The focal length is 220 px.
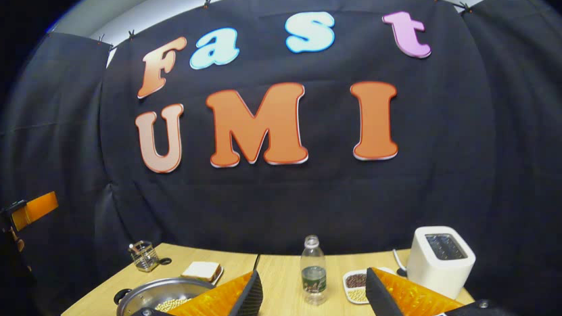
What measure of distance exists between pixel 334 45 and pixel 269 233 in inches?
32.47

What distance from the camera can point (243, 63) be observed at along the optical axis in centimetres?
71.4

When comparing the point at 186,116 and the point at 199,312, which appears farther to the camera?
the point at 186,116

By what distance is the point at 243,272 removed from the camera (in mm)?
607

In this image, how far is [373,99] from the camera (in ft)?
2.194

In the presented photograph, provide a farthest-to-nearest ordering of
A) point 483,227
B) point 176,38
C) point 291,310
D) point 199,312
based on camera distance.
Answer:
point 176,38 → point 483,227 → point 291,310 → point 199,312

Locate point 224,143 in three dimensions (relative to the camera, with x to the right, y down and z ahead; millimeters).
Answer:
(-199, -62, 749)

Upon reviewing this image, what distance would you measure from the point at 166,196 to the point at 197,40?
2.523ft

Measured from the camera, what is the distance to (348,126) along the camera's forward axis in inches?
27.39

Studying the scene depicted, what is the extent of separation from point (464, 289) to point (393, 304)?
1.803ft

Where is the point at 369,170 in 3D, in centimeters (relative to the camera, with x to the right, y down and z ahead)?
(30.4, 4.4, 70.0)

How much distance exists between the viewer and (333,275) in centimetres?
54.1

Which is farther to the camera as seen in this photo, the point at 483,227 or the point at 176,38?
the point at 176,38

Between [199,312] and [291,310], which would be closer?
[199,312]

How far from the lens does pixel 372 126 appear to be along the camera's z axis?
681 mm

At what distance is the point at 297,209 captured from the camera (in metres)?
0.759

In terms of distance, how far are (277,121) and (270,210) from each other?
14.22 inches

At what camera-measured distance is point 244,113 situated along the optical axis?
724mm

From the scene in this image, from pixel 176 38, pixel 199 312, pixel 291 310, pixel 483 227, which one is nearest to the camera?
pixel 199 312

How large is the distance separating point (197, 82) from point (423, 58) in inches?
33.92

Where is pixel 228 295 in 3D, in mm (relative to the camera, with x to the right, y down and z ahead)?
(-34, 89, 101)

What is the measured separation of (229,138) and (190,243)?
0.576 meters

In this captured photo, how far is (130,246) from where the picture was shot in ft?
1.870
